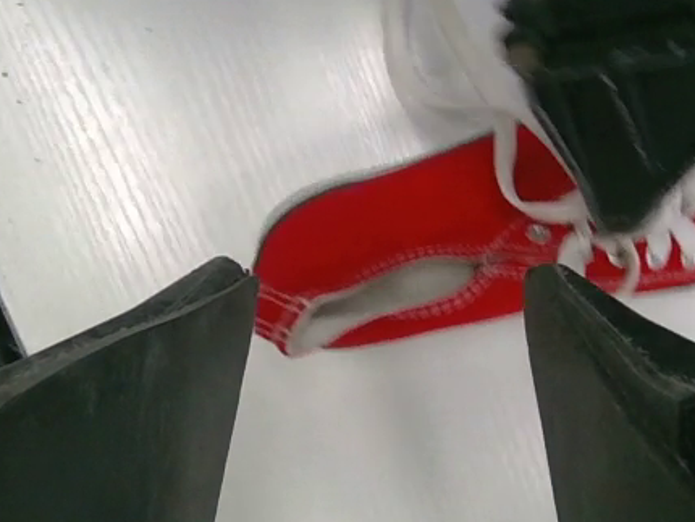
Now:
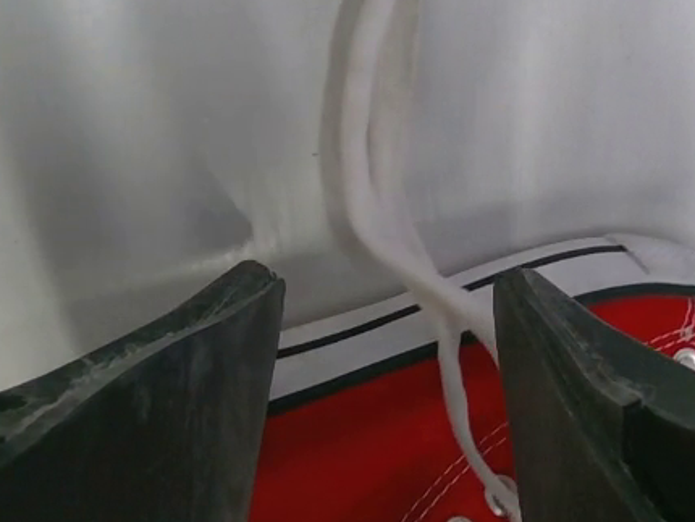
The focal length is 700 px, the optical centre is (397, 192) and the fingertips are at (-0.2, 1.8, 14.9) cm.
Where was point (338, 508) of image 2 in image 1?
[446, 225]
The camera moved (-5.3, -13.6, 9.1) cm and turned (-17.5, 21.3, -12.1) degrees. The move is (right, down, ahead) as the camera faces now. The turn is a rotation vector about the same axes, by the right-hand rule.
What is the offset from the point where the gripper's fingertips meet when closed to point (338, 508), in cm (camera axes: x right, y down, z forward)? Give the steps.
Match in image 1: (446, 225)
Lens distortion: small
Without the rotation = (446, 225) rotated by (17.5, -21.3, 12.1) degrees = (192, -16)
Disparity in y = -16 − 508 = -524 px
Pixels from centre = -16 − 192 = -208 px
Depth = (focal length × move down − pixels from centre × move ahead) ÷ disparity = (700 × (-13.6) − (-208) × 9.1) ÷ (-524) = (-9520 − (-1892.8)) ÷ (-524) = -7627.2 ÷ (-524) = 14.6 cm
Right of the camera = (x − centre x) × depth ÷ focal length = (338 − 397) × 14.6 ÷ 700 = -1.2 cm
Down from the camera = (y − centre y) × depth ÷ focal length = (508 − 192) × 14.6 ÷ 700 = 6.6 cm
From the fingertips = (right, down, depth) − fingertips = (-1.2, 6.6, 14.6) − (-0.2, 1.8, 14.9) = (-1.0, 4.8, -0.3) cm
Between the fingers? no
